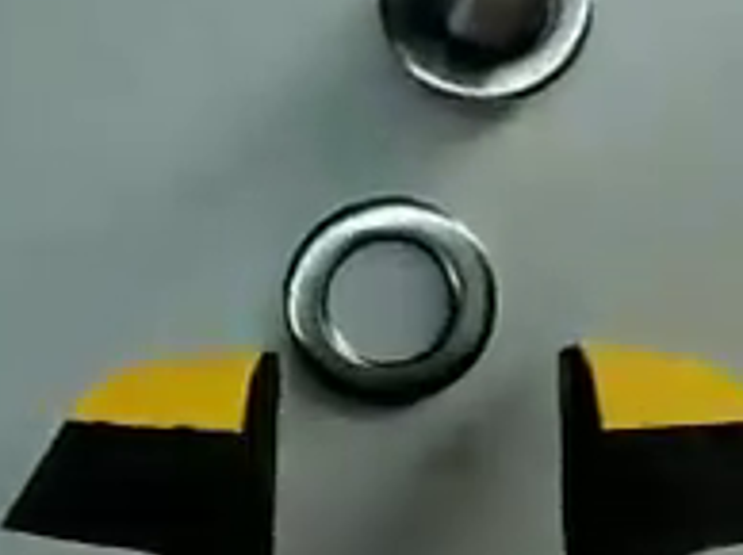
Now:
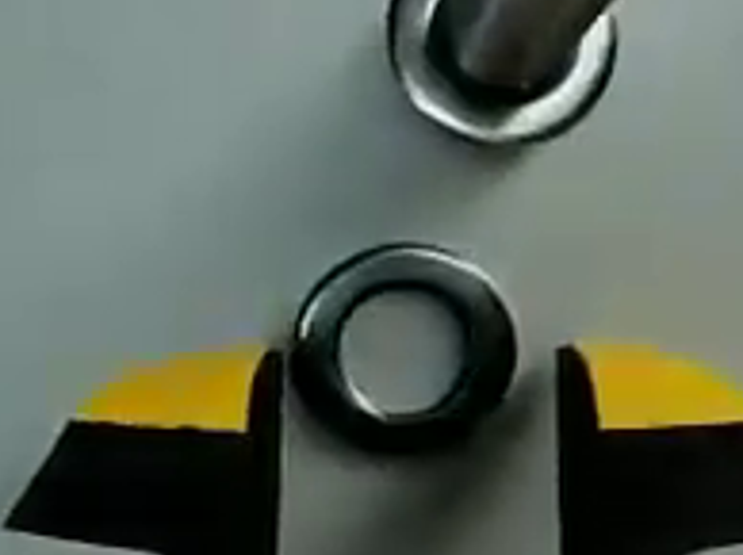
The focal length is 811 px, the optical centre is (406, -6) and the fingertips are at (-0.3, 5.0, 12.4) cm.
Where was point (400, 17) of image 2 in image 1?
out of view
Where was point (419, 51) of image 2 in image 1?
[408, 18]
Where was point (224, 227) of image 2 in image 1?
[220, 185]
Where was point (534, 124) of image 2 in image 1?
[515, 83]
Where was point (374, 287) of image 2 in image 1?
[361, 239]
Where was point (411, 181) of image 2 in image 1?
[399, 139]
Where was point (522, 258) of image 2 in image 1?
[506, 215]
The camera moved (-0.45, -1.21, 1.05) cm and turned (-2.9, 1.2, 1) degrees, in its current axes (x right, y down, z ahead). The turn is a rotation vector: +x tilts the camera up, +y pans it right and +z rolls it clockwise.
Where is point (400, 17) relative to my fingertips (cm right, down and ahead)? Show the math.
In image 1: out of view, so can't triangulate
Depth ~ 13.5 cm
Right of the camera = (x - centre x) * depth / focal length = (400 - 406) * 13.5 / 811 = -0.1 cm
Down from the camera = (y - centre y) * depth / focal length = (17 - (-6)) * 13.5 / 811 = 0.4 cm
From the fingertips = (right, down, depth) - fingertips = (-0.1, 0.4, 13.5) - (-0.3, 5.0, 12.4) = (0.2, -4.6, 1.1) cm
Would closing now pinch that exact spot? no
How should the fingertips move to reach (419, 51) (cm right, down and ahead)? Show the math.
In image 1: (408, 18)
Lens distortion: small
Without the rotation = (408, 18) rotated by (2.9, -1.2, -1) degrees = (391, -23)
Disparity in y = -23 - 51 = -74 px
Pixels from centre = -23 - (-6) = -17 px
Depth = (focal length * move down - pixels from centre * move ahead) / disparity = (811 * (-1.21) - (-17) * 1.05) / (-74) = (-981.31 - (-17.85)) / (-74) = -963.46 / (-74) = 13.0 cm
Right of the camera = (x - centre x) * depth / focal length = (419 - 406) * 13.0 / 811 = 0.2 cm
Down from the camera = (y - centre y) * depth / focal length = (51 - (-6)) * 13.0 / 811 = 0.9 cm
From the fingertips = (right, down, depth) - fingertips = (0.2, 0.9, 13.0) - (-0.3, 5.0, 12.4) = (0.5, -4.1, 0.6) cm
Would closing now pinch that exact spot? no
